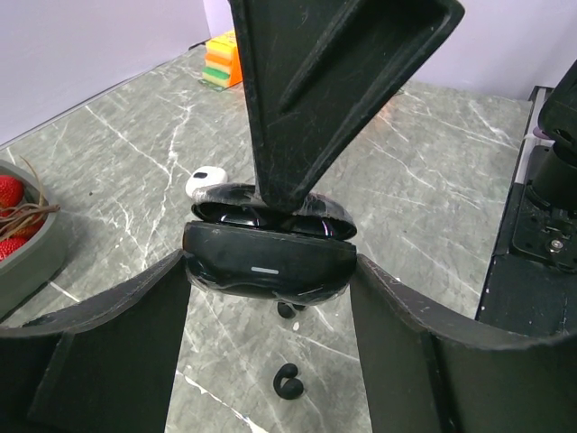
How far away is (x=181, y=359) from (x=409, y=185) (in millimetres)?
320

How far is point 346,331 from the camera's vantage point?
308mm

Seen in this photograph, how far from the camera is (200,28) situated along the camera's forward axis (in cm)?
84.5

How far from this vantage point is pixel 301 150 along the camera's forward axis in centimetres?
11.5

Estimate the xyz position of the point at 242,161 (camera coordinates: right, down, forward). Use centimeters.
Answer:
(-6.2, -8.1, 49.6)

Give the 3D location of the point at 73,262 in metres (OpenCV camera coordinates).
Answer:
(-0.235, 0.049, 0.385)

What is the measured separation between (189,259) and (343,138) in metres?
0.069

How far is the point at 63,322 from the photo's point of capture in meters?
0.078

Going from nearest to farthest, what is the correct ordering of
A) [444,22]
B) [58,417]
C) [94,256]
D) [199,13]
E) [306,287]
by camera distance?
[58,417] < [444,22] < [306,287] < [94,256] < [199,13]

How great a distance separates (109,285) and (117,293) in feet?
0.979

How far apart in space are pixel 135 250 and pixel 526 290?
39.6 cm

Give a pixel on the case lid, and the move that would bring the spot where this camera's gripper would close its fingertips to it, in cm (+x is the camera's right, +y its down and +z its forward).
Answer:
(270, 213), offset (0.0, -2.0, -1.9)

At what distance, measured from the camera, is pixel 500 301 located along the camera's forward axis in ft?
1.030

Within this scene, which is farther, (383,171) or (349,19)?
(383,171)

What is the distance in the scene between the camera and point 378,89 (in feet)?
0.342

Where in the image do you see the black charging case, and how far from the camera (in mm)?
(268, 262), 125 mm

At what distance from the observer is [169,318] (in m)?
0.116

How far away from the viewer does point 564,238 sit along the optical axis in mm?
347

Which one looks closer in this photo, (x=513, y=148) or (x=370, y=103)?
(x=370, y=103)
